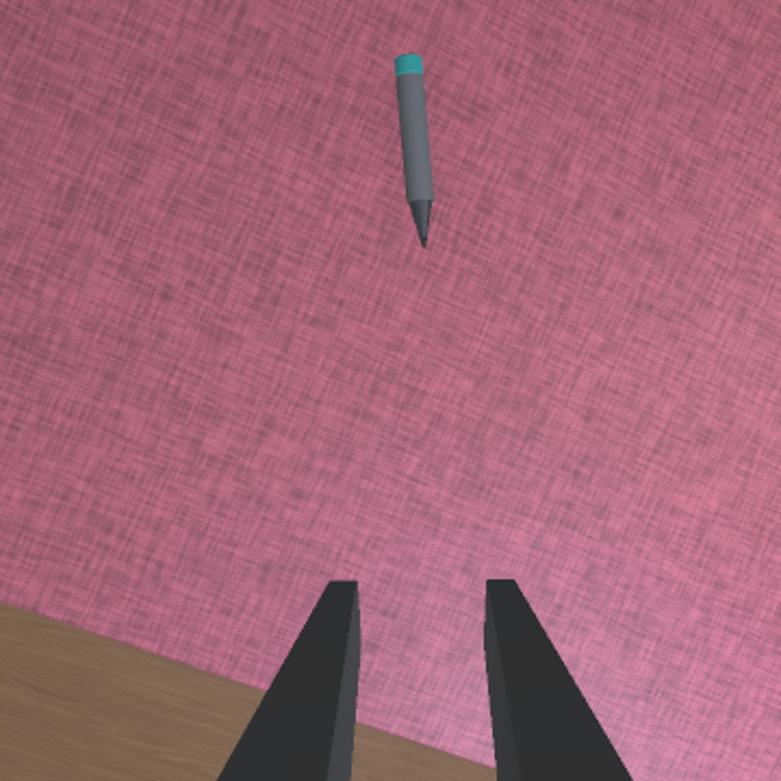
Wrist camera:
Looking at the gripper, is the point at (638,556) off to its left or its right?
right
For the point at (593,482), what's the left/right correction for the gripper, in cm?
right by 11.1 cm
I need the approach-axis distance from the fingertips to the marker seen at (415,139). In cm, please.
31.4 cm
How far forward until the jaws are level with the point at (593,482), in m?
0.271 m
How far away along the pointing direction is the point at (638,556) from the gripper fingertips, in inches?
10.1 in
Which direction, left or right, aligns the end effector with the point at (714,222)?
right
